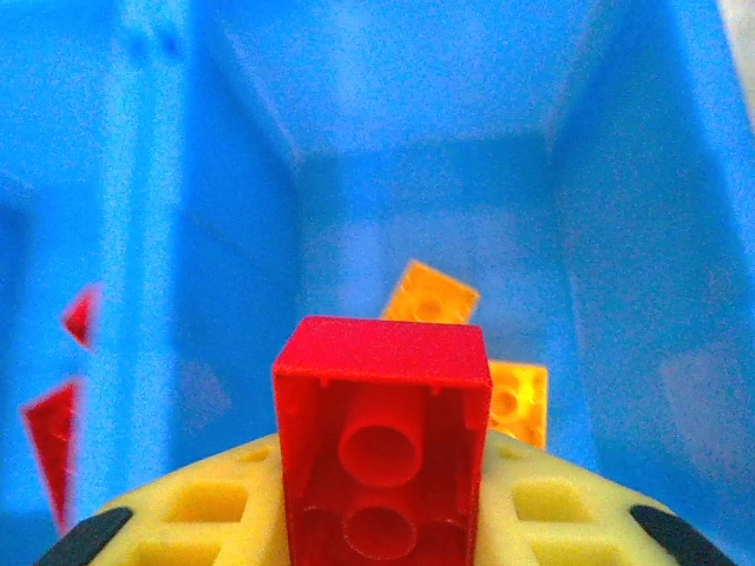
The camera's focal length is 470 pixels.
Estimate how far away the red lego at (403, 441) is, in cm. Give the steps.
Actual size ≈ 3.0 cm
Edge pixels: (280, 441), (484, 441)
Size in the image = 484 - 280 = 204 px
Distance from the camera = focal length * actual size / size in the image = 470 * 3.0 / 204 = 6.9 cm
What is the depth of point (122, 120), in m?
0.125
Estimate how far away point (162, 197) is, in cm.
11.8
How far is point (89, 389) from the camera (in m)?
0.108
